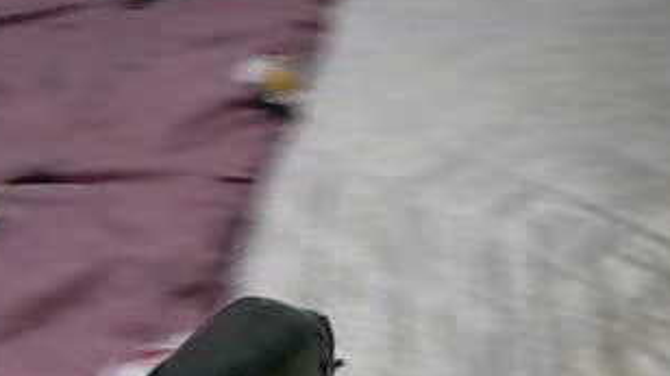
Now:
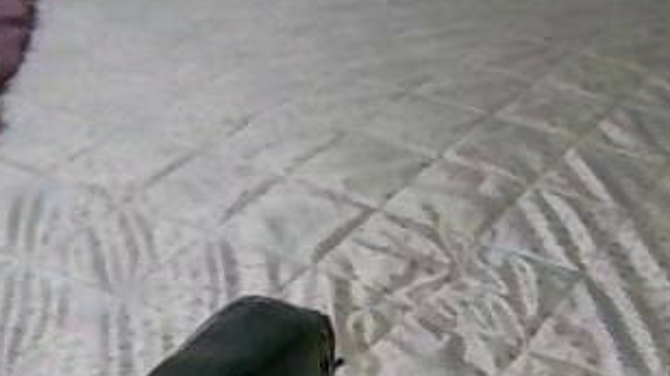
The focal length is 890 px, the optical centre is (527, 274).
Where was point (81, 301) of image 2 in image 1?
[370, 279]
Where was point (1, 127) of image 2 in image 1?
[301, 118]
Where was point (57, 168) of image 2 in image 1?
[350, 159]
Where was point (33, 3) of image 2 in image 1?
[329, 11]
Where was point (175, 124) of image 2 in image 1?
[449, 129]
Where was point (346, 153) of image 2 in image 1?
[606, 169]
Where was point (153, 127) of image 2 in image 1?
[430, 129]
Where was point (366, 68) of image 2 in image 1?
[626, 90]
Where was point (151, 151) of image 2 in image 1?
[428, 150]
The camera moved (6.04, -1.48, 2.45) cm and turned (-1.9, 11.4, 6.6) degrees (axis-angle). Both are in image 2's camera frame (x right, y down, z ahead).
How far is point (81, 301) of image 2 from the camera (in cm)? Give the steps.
In image 1: (370, 279)
Lens distortion: small
With the camera's turn undone = (370, 279) rotated by (1.9, -11.4, -6.6) degrees = (179, 279)
Parallax in x = 179 - 81 = 98 px
Pixels from centre = 179 - 527 = -348 px
Depth = (focal length * move right - pixels from centre * move ahead) / parallax = (890 * 6.04 - (-348) * 2.45) / 98 = (5375.6 - (-852.6)) / 98 = 6228.2 / 98 = 63.6 cm
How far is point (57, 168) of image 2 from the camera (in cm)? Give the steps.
In image 1: (350, 159)
Lens distortion: small
With the camera's turn undone = (350, 159) rotated by (1.9, -11.4, -6.6) degrees = (140, 154)
Parallax in x = 140 - 57 = 83 px
Pixels from centre = 140 - 527 = -387 px
Depth = (focal length * move right - pixels from centre * move ahead) / parallax = (890 * 6.04 - (-387) * 2.45) / 83 = (5375.6 - (-948.15)) / 83 = 6323.75 / 83 = 76.2 cm
